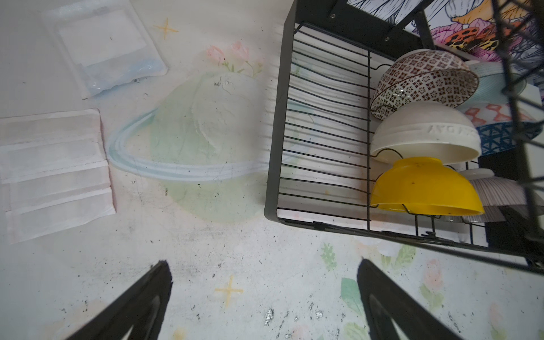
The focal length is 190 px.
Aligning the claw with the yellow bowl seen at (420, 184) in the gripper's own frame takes 0.177 m right and 0.029 m down.
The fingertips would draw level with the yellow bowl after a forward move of 0.119 m.
